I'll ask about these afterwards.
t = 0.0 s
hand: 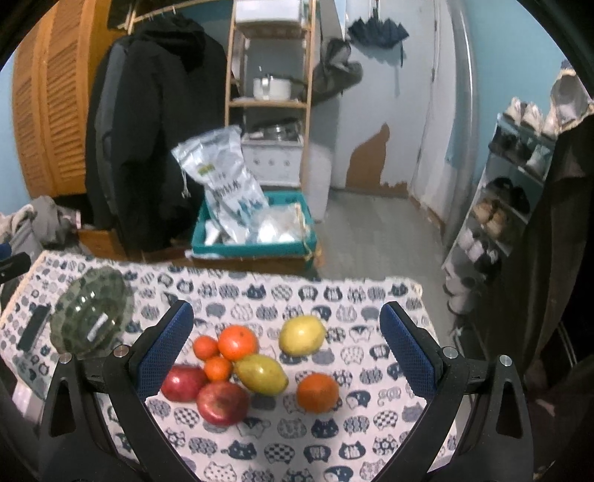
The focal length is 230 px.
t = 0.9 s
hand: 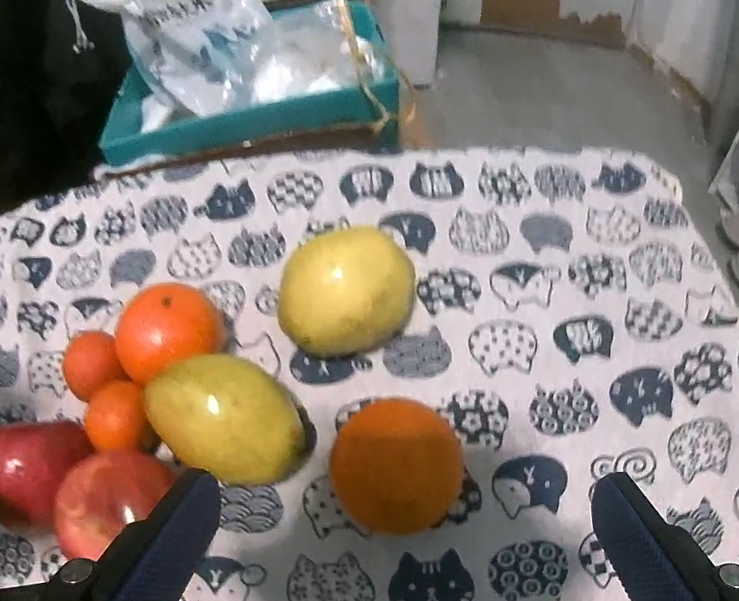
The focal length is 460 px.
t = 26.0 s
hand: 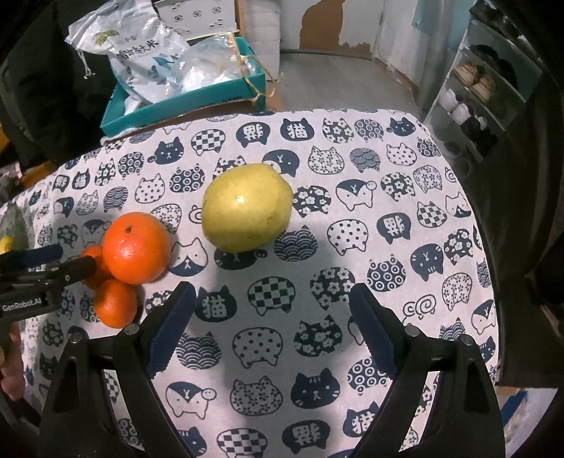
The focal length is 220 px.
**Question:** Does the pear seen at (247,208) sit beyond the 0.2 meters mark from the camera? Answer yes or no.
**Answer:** No

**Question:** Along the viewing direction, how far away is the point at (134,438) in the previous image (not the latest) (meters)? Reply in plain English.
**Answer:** Measured from the camera, the point at (134,438) in the previous image (not the latest) is 0.219 meters away.

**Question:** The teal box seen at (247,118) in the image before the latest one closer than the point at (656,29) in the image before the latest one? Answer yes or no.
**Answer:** Yes

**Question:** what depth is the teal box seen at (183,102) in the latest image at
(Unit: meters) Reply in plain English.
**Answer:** The teal box seen at (183,102) in the latest image appears at a camera distance of 0.333 meters.

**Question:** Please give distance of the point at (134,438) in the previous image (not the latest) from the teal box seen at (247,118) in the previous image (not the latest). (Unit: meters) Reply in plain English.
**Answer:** The distance from the point at (134,438) in the previous image (not the latest) to the teal box seen at (247,118) in the previous image (not the latest) is 0.365 meters.

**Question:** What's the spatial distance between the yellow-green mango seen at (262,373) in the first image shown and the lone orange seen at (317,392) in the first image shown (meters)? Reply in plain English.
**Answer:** Between the yellow-green mango seen at (262,373) in the first image shown and the lone orange seen at (317,392) in the first image shown, the distance is 0.084 meters.

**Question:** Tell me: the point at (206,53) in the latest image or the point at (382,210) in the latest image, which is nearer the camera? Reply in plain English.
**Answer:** Of the point at (206,53) in the latest image and the point at (382,210) in the latest image, the one in front from the camera's view is the point at (382,210) in the latest image.

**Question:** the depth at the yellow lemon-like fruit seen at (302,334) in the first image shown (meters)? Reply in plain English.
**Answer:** The distance from the camera to the yellow lemon-like fruit seen at (302,334) in the first image shown comes out to 0.338 meters.

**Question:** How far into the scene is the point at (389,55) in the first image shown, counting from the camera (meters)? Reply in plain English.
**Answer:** Relative to the camera, the point at (389,55) in the first image shown sits at a depth of 1.069 meters.

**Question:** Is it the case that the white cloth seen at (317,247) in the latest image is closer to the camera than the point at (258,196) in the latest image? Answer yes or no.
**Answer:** No

